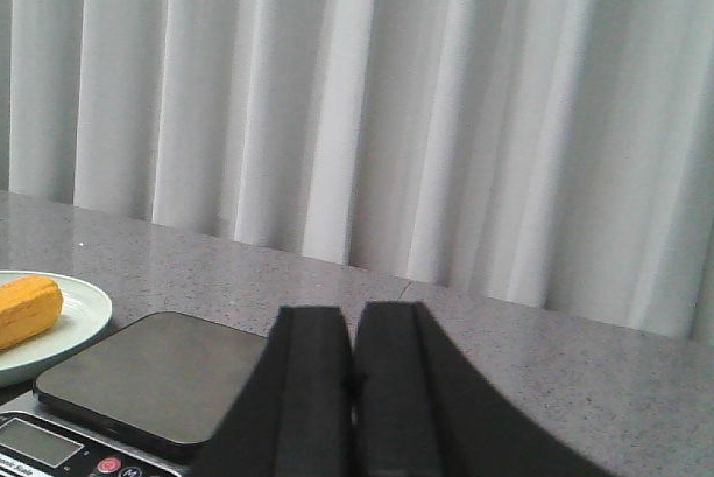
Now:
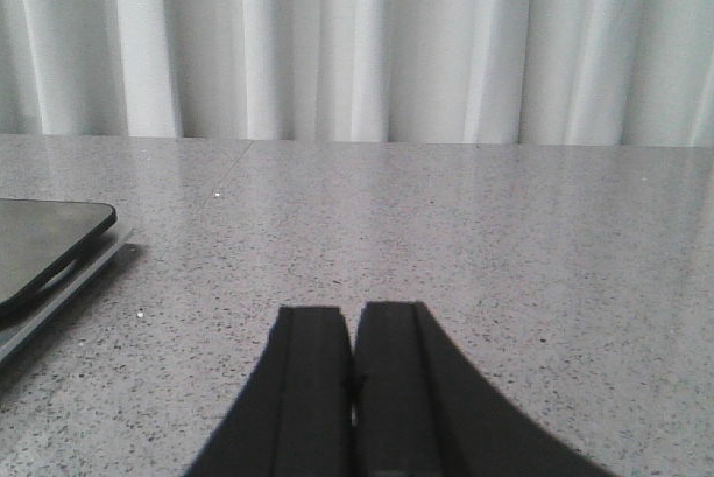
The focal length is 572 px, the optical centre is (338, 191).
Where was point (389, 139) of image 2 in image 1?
[546, 305]
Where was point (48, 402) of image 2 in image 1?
out of view
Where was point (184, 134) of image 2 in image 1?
[349, 262]
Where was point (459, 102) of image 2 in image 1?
[627, 283]
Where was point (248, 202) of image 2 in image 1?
hidden
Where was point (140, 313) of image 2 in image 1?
hidden
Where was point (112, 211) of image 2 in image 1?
hidden
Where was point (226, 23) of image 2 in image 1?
[405, 173]
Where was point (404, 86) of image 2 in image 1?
[569, 257]
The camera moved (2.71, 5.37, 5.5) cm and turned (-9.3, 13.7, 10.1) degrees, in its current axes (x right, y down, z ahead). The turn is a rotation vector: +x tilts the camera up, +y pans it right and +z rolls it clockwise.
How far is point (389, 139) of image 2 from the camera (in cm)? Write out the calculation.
In image 1: (546, 305)
Lens distortion: small
Without the rotation = (546, 305) rotated by (9.3, -13.7, -10.1) degrees = (407, 183)
Shift in y = 183 - 139 = 44 px
Pixels from centre = 183 - 191 = -8 px
Depth = (focal length * move down - pixels from centre * move ahead) / shift = (572 * 5.37 - (-8) * 5.5) / 44 = (3071.64 - (-44)) / 44 = 3115.64 / 44 = 70.8 cm
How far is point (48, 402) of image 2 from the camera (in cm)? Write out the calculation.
In image 1: out of view, so can't triangulate
Estimated depth: about 25.8 cm
